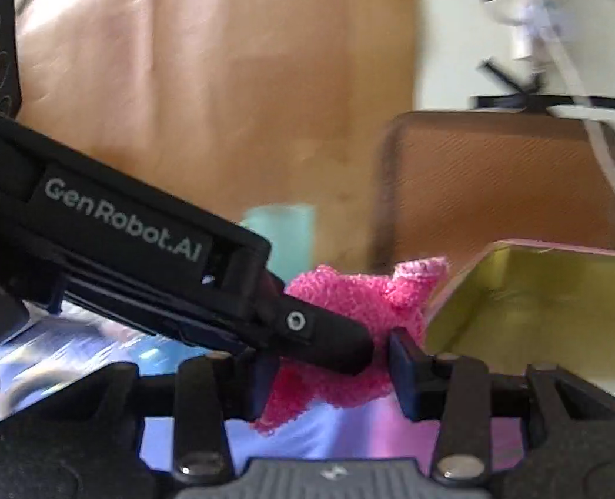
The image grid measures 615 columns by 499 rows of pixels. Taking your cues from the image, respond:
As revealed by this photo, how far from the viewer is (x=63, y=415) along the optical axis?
68mm

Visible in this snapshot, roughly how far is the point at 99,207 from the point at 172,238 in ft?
0.05

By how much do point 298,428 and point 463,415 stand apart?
0.22 metres

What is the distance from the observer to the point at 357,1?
53.4 centimetres

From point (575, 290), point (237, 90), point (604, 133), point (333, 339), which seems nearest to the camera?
point (333, 339)

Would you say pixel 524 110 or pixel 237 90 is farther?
pixel 237 90

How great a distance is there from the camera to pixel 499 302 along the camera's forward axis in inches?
16.95

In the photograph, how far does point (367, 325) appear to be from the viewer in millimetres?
133

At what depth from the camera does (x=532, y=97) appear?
1.680ft

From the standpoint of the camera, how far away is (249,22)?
0.58m

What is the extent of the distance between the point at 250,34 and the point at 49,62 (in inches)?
16.15

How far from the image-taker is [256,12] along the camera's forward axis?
57.0cm

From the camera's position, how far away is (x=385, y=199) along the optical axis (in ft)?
1.87

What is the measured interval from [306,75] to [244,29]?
121mm

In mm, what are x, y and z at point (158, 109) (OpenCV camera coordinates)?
(-239, -220, 647)

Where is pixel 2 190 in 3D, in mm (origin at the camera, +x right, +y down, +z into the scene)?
(-60, -11, 71)

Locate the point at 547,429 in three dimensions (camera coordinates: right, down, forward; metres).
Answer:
(0.040, 0.031, 0.061)

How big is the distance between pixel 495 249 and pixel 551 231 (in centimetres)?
16.4

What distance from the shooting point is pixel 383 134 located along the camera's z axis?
570 mm

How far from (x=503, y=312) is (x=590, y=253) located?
0.11 meters

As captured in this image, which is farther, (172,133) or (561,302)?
(172,133)

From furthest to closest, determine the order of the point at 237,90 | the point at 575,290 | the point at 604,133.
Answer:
the point at 237,90
the point at 604,133
the point at 575,290

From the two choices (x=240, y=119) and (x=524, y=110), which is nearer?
(x=524, y=110)
